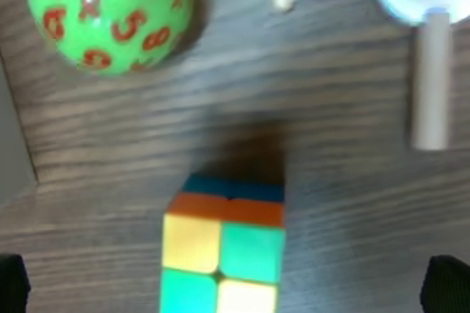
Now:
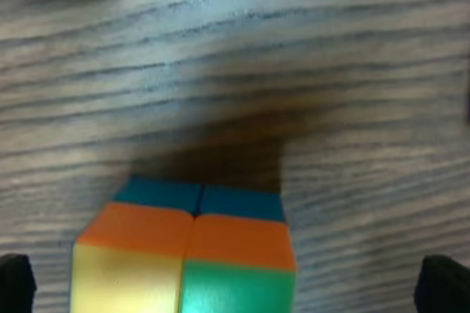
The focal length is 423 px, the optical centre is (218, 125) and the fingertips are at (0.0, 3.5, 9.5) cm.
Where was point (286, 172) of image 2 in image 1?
[288, 172]
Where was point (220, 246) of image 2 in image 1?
[241, 216]
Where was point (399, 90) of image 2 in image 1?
[360, 119]
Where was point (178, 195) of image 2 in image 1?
[220, 187]
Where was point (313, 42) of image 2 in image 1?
[303, 90]
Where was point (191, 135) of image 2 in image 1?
[226, 149]
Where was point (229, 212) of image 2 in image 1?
[248, 197]
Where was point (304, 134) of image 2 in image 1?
[298, 148]
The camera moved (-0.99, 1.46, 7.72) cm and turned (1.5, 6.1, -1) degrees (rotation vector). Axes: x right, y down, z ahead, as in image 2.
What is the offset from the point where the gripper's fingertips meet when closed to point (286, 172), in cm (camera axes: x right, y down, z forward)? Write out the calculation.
In image 1: (288, 172)
Lens distortion: small
Without the rotation = (288, 172) rotated by (-1.5, -6.1, 1) degrees = (242, 183)
Disparity in x = 242 − 286 = -44 px
Pixels from centre = 242 − 218 = 24 px
Depth = (focal length × move right − pixels from centre × move ahead) / disparity = (423 × (-0.99) − 24 × 7.72) / (-44) = (-418.77 − 185.28) / (-44) = -604.05 / (-44) = 13.7 cm
Right of the camera = (x − centre x) × depth / focal length = (286 − 218) × 13.7 / 423 = 2.2 cm
Down from the camera = (y − centre y) × depth / focal length = (172 − 125) × 13.7 / 423 = 1.5 cm
From the fingertips = (right, down, depth) − fingertips = (2.2, 1.5, 13.7) − (0.0, 3.5, 9.5) = (2.2, -2.0, 4.2) cm
Is that point where the fingertips would close? no
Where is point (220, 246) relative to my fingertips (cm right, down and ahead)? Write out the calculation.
In image 1: (241, 216)
Lens distortion: small
Without the rotation = (241, 216) rotated by (-1.5, -6.1, 1) degrees = (194, 228)
Disparity in x = 194 − 220 = -26 px
Pixels from centre = 194 − 218 = -24 px
Depth = (focal length × move right − pixels from centre × move ahead) / disparity = (423 × (-0.99) − (-24) × 7.72) / (-26) = (-418.77 − (-185.28)) / (-26) = -233.49 / (-26) = 9.0 cm
Right of the camera = (x − centre x) × depth / focal length = (220 − 218) × 9.0 / 423 = 0.0 cm
Down from the camera = (y − centre y) × depth / focal length = (246 − 125) × 9.0 / 423 = 2.6 cm
From the fingertips = (right, down, depth) − fingertips = (0.0, 2.6, 9.0) − (0.0, 3.5, 9.5) = (0.0, -0.9, -0.5) cm
Is that point where the fingertips would close? maybe
